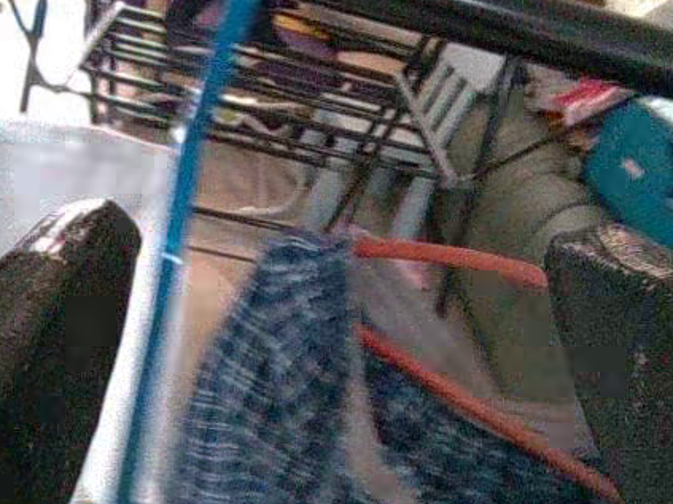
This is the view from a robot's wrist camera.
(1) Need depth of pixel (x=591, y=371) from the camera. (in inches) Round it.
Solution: 4 inches
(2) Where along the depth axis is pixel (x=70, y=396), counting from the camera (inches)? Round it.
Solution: 3 inches
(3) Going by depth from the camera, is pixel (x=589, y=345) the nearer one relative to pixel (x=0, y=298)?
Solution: no
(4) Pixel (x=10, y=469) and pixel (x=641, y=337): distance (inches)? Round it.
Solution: 3 inches
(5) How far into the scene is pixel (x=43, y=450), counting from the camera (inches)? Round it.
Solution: 3 inches
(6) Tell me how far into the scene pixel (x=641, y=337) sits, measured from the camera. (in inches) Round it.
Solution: 3 inches
